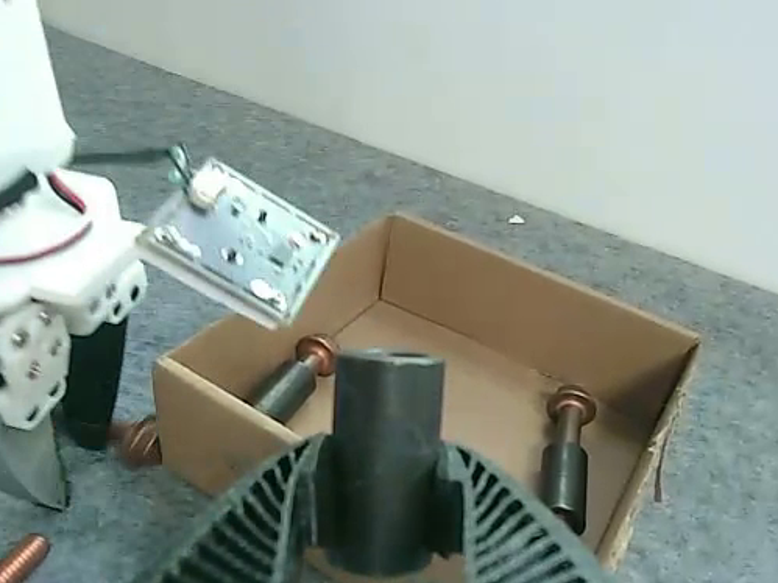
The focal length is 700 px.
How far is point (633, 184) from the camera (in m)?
0.453
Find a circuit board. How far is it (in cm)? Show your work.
Pixel: (237, 237)
Opposite edges: (166, 202), (314, 285)
Size in the image = √((314 − 166)² + (285 − 202)²) = 170 px
Physical size ≈ 4.0 cm
Distance from the camera = focal length × physical size ÷ size in the image = 700 × 4.0 ÷ 170 = 16.5 cm
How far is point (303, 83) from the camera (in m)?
0.539
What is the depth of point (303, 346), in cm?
30.7
